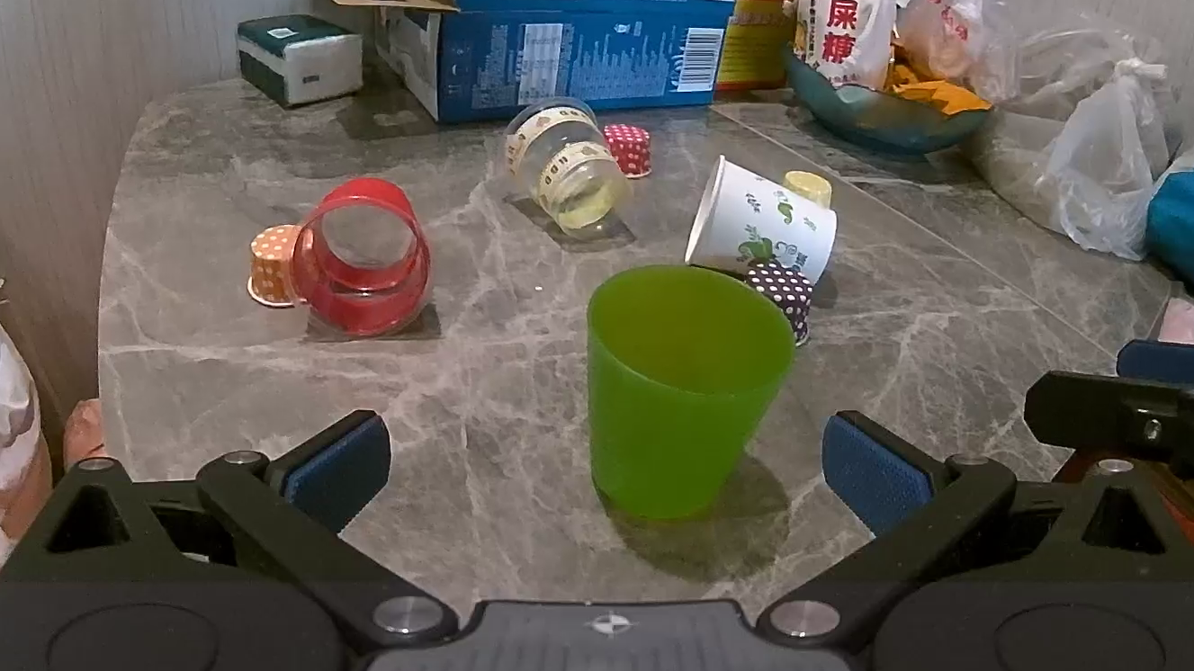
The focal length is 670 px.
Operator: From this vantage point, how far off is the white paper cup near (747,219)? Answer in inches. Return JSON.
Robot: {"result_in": 15.3}
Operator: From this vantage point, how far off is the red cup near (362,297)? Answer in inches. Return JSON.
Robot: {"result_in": 13.3}
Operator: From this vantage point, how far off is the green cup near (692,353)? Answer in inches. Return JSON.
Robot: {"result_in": 10.6}
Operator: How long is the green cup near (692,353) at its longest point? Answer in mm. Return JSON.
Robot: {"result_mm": 100}
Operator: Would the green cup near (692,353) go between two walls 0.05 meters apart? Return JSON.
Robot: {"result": false}
